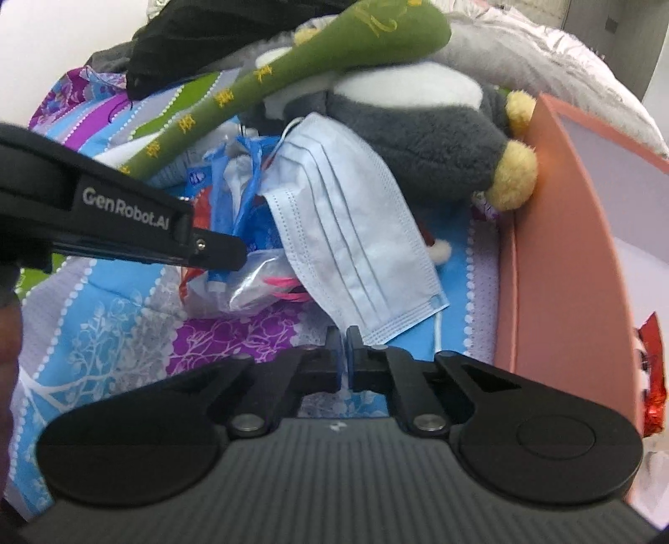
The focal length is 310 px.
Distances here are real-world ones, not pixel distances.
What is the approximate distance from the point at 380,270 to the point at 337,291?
32mm

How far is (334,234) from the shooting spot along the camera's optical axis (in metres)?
0.196

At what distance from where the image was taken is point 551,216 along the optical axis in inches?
6.05

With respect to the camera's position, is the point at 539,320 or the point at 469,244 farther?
the point at 469,244

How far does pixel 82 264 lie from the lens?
216 millimetres

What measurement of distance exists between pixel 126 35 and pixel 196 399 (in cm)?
190.5

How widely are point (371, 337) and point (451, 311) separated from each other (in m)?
0.062

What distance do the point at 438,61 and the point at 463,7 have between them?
57.7 centimetres

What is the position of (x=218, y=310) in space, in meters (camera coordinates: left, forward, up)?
(0.076, 0.183, -0.032)

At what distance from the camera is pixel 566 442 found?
4.1 centimetres

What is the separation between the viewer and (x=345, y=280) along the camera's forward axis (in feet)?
0.633

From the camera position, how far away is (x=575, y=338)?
0.100 meters

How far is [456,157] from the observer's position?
185mm

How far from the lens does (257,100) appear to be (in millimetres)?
227

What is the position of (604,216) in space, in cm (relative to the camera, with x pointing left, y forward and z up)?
(-11.7, 10.0, 1.9)

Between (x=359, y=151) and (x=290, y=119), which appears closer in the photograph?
(x=359, y=151)

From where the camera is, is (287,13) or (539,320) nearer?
(539,320)

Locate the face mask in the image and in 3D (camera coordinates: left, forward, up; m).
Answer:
(355,234), at (-0.010, 0.202, 0.016)
